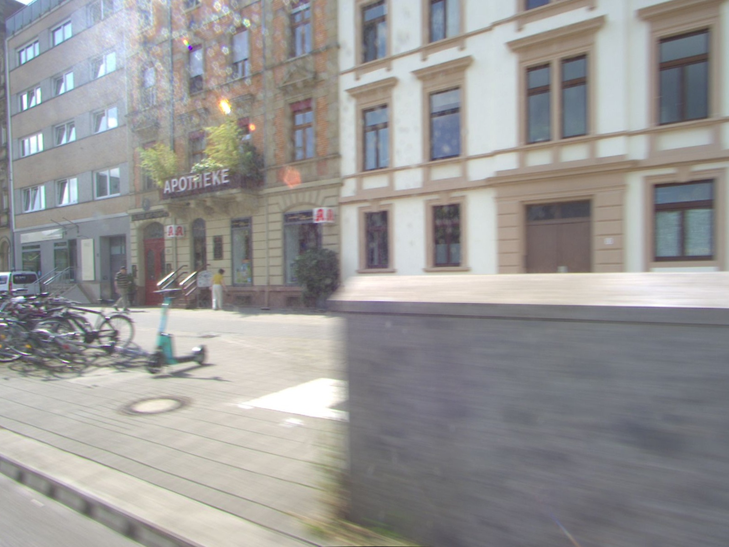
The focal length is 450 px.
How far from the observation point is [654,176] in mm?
11083

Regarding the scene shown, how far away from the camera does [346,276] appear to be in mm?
16115

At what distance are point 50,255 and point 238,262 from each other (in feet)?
53.6

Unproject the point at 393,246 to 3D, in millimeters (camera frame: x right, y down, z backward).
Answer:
(975, -854, -15053)

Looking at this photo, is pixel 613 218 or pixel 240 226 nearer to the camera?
pixel 613 218

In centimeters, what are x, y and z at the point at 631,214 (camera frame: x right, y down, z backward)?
(687, -147, -1139)

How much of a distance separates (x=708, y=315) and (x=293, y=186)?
16.2 meters

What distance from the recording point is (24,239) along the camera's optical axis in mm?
29732

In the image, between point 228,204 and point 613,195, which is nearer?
point 613,195

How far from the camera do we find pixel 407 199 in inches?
583

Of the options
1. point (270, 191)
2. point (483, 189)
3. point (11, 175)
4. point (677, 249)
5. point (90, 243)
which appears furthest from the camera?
point (11, 175)

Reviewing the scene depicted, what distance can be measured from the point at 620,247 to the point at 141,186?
20967mm

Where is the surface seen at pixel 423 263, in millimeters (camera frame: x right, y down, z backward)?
(1936, -300, -14523)

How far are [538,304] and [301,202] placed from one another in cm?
1560

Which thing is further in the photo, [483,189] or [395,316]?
[483,189]

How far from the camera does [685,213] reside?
10913 millimetres

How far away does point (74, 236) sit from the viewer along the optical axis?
26.3 m

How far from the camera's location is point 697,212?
1083 cm

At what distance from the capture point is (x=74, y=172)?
1033 inches

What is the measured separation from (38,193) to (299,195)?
22552 millimetres

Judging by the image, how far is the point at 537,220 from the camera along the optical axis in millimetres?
15006

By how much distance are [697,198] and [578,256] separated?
2.96 meters

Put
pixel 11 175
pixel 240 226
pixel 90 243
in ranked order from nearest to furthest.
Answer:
pixel 240 226
pixel 90 243
pixel 11 175
